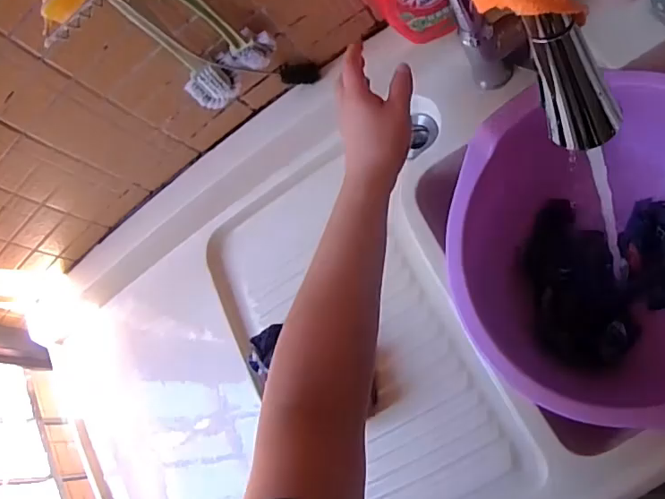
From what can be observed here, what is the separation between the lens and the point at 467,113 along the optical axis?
2.077ft

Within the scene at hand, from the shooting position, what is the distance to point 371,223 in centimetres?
46.9

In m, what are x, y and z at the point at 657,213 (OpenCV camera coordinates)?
(0.412, -0.041, 0.617)

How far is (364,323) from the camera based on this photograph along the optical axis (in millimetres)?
447

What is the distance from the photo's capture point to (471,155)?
60.3 cm

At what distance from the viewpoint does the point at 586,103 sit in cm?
30.9

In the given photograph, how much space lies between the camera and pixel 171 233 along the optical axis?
77.3 cm

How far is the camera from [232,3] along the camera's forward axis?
54.5cm

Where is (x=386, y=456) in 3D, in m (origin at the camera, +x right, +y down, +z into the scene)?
(0.053, 0.244, 0.621)

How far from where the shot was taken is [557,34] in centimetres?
27.3

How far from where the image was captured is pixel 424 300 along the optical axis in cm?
64.3

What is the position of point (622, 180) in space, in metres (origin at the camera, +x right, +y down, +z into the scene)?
(0.395, -0.092, 0.678)
